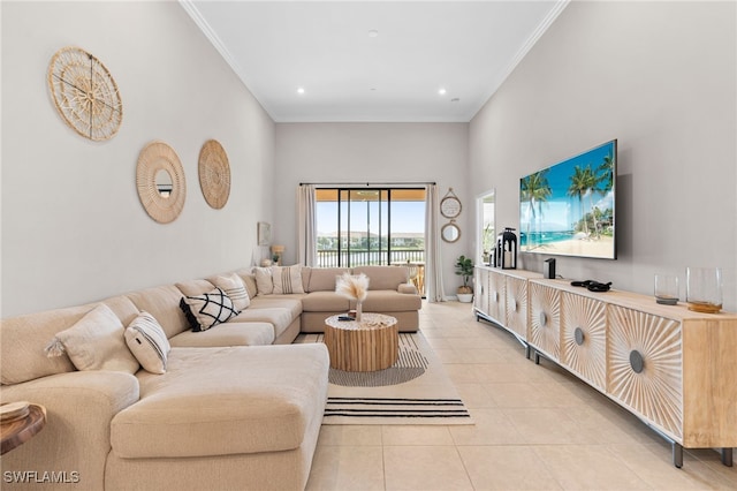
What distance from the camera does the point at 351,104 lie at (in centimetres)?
621

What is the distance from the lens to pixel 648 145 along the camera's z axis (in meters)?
2.52

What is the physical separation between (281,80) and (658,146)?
4656 mm

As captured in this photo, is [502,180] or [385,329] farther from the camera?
[502,180]

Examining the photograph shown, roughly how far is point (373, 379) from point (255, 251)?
3400mm

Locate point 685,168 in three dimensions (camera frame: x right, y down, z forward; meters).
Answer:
(2.00, -0.48, 2.23)

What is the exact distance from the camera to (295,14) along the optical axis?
12.1 feet

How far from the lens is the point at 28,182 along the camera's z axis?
6.19 feet

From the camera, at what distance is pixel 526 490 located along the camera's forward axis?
5.55ft

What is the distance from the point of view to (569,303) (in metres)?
2.78

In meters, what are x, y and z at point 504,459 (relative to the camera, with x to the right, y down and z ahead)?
(0.75, 1.17, 1.93)

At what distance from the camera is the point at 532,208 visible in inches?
157

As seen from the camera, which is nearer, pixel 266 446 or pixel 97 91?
pixel 266 446

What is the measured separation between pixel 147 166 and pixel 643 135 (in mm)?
3825

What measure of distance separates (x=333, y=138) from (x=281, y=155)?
1057 mm

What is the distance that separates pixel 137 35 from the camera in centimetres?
277

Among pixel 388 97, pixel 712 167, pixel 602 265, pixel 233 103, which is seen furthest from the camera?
pixel 388 97

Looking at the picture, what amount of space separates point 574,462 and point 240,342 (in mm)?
2200

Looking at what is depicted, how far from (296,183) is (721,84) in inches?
235

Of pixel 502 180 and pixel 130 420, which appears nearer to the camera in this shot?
pixel 130 420

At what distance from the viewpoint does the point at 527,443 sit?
2.08 m

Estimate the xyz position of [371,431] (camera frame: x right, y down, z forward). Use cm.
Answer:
(2, 116, 221)

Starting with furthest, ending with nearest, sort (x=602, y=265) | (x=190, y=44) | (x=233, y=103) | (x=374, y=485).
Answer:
(x=233, y=103) → (x=190, y=44) → (x=602, y=265) → (x=374, y=485)
